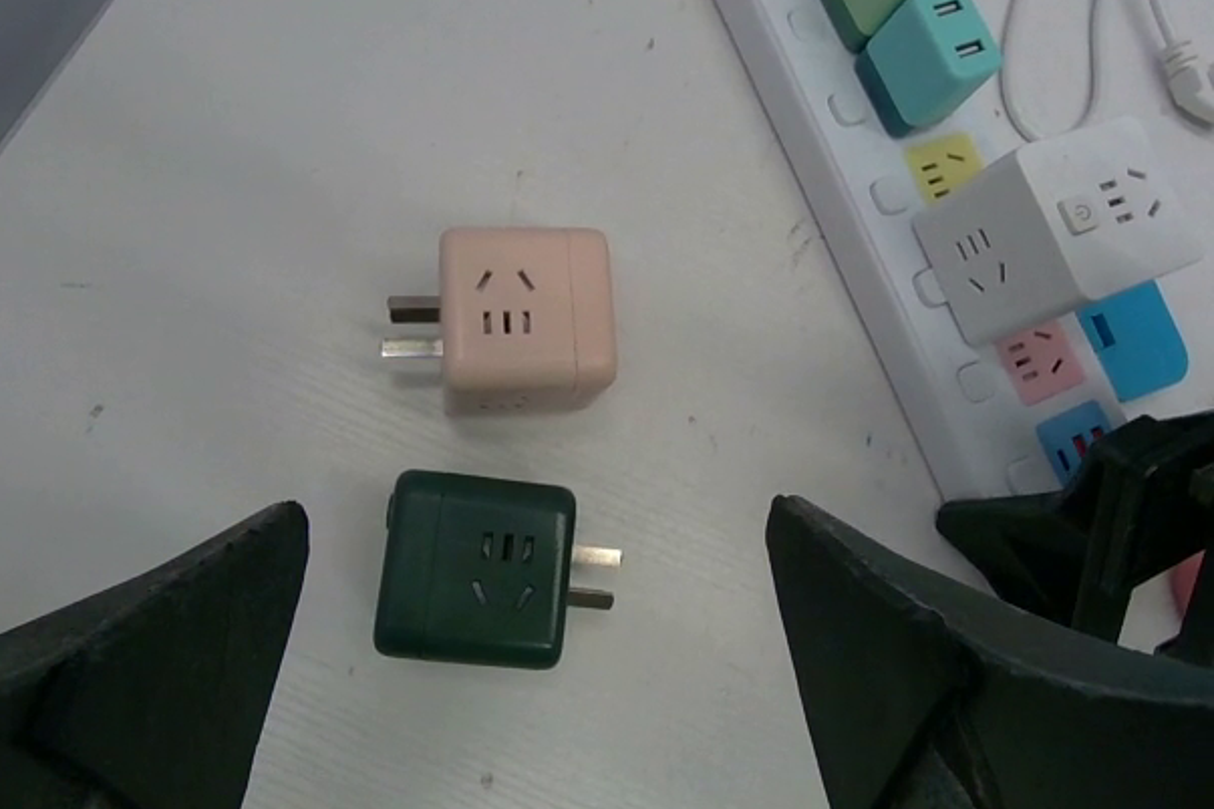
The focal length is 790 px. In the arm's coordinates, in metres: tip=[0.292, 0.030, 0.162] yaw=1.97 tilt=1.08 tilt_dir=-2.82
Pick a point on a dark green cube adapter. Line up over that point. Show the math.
Dark green cube adapter: at (478, 592)
Spot straight below the gripper: (503, 533)
Offset right in the image ≈ -0.007 m
Offset up in the image ≈ -0.018 m
Image right, in the arm's axes = (cos(yaw), sin(yaw)) = (cos(1.97), sin(1.97)) = (-0.389, 0.921)
Image up, in the arm's axes = (-sin(yaw), cos(yaw)) = (-0.921, -0.389)
Move = offset right × image right + offset up × image up = -0.007 × (-0.389, 0.921) + (-0.018) × (-0.921, -0.389) = (0.019, 0.001) m
Goal = tip + move = (0.292, 0.030) + (0.019, 0.001) = (0.311, 0.031) m
Length of the move = √(0.019² + 0.001²) = 0.019 m
Lined up already (within 0.02 m)? 0.019 < 0.02, so yes
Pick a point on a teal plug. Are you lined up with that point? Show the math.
Teal plug: at (935, 53)
Spot straight below the gripper: (503, 533)
Offset right in the image ≈ 0.155 m
Offset up in the image ≈ 0.178 m
Image right, in the arm's axes = (cos(yaw), sin(yaw)) = (cos(1.97), sin(1.97)) = (-0.389, 0.921)
Image up, in the arm's axes = (-sin(yaw), cos(yaw)) = (-0.921, -0.389)
Move = offset right × image right + offset up × image up = 0.155 × (-0.389, 0.921) + 0.178 × (-0.921, -0.389) = (-0.224, 0.074) m
Goal = tip + move = (0.292, 0.030) + (-0.224, 0.074) = (0.068, 0.104) m
Length of the move = √((-0.224)² + 0.074²) = 0.236 m
Lined up (within 0.02 m)? 0.236 ≥ 0.02, so no
